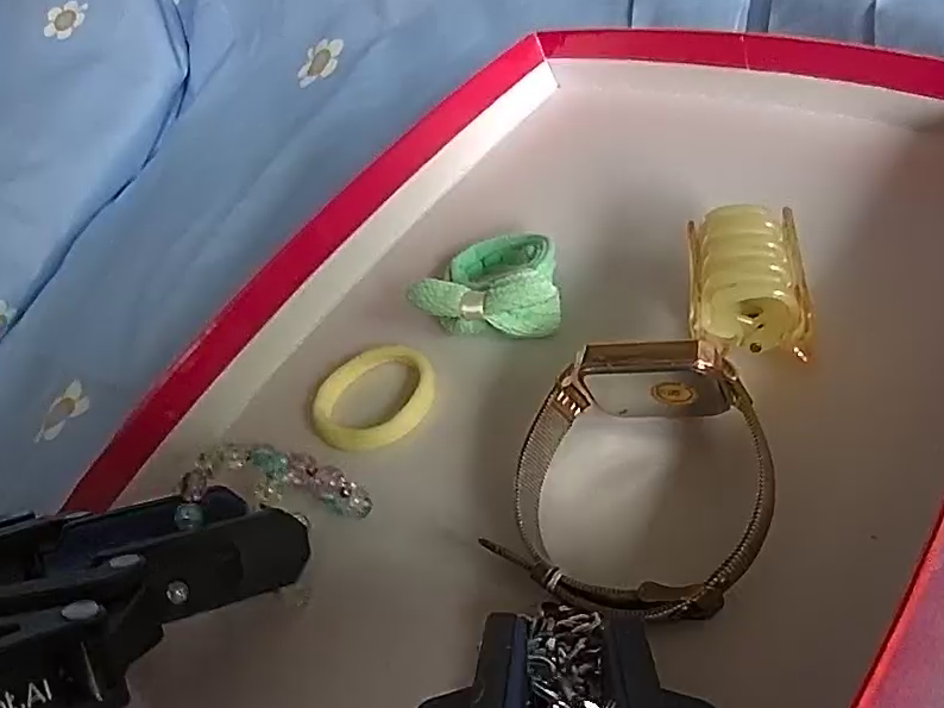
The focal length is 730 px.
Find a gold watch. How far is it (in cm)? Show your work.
Location: (674, 378)
Edges: (593, 607), (709, 343)
Span in pixels = √((709 - 593)² + (607 - 343)²) = 288 px
True span ≈ 6.0 cm
Distance = focal length × true span / span in pixels = 730 × 6.0 / 288 = 15.2 cm
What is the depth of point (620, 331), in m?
0.193
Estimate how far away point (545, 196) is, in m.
0.242
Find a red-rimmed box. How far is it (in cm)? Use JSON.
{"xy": [912, 169], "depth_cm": 19.1}
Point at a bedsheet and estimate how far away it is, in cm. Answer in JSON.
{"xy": [93, 45], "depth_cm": 53.2}
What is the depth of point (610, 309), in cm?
19.9
